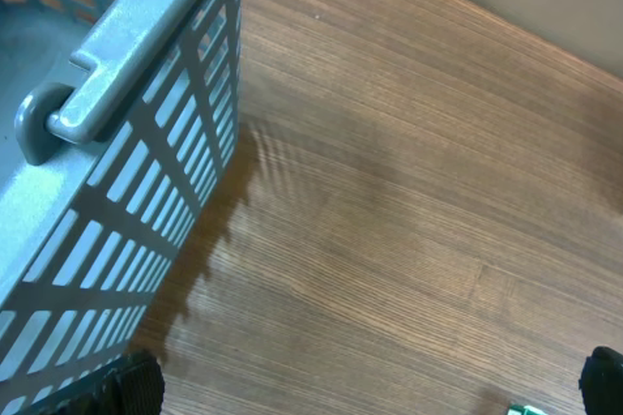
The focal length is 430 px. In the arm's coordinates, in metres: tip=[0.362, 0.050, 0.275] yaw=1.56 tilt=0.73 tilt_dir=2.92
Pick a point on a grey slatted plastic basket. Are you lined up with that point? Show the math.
Grey slatted plastic basket: at (107, 94)
Spot straight below the gripper: (310, 340)
Offset right in the image ≈ -0.072 m
Offset up in the image ≈ 0.072 m
Image right, in the arm's axes = (cos(yaw), sin(yaw)) = (cos(1.56), sin(1.56)) = (0.011, 1.000)
Image up, in the arm's axes = (-sin(yaw), cos(yaw)) = (-1.000, 0.011)
Move = offset right × image right + offset up × image up = -0.072 × (0.011, 1.000) + 0.072 × (-1.000, 0.011) = (-0.073, -0.071) m
Goal = tip + move = (0.362, 0.050) + (-0.073, -0.071) = (0.289, -0.021) m
Distance to move = √((-0.073)² + (-0.071)²) = 0.102 m
Lined up (within 0.02 m)? 0.102 ≥ 0.02, so no
